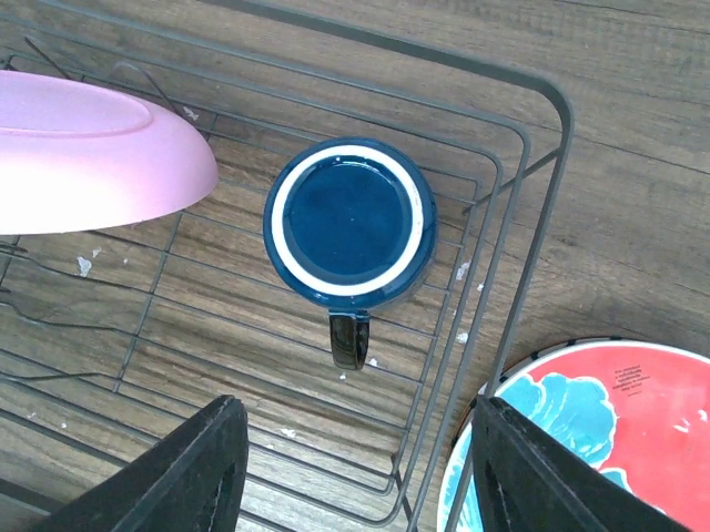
A straight line from the dish rack near <375, 479> to the mug near <351, 210> would be 7.5 inches long.
For the mug near <351, 210>, the width is 3.0 inches.
Out of the dish rack near <375, 479> and the mug near <351, 210>, closest to the camera is the mug.
